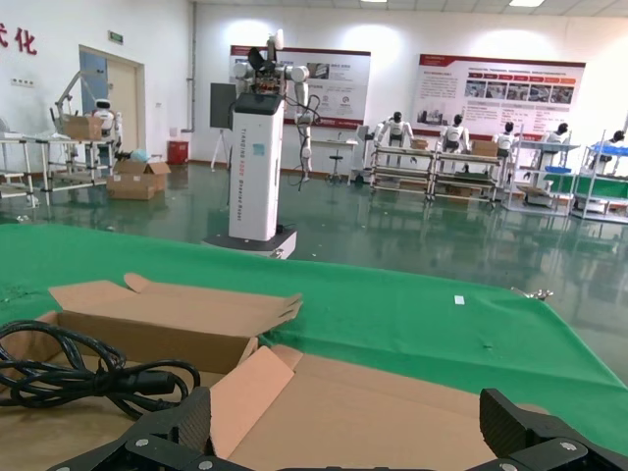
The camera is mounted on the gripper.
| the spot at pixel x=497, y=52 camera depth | 615cm |
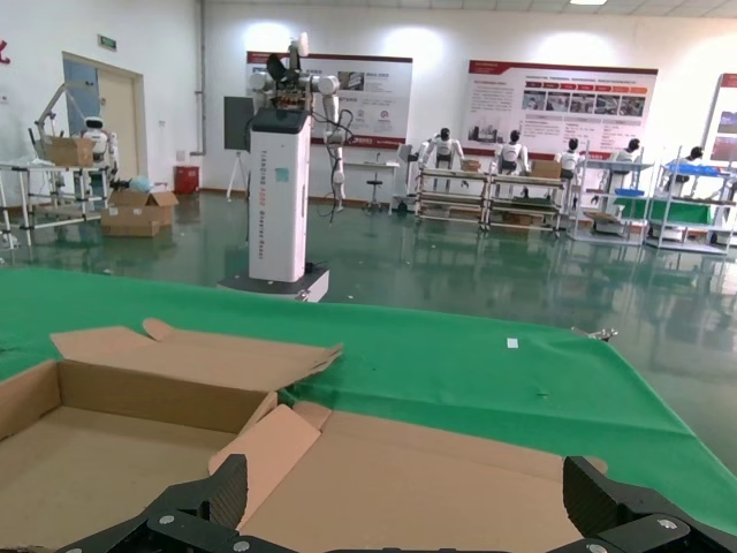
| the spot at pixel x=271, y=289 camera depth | 247cm |
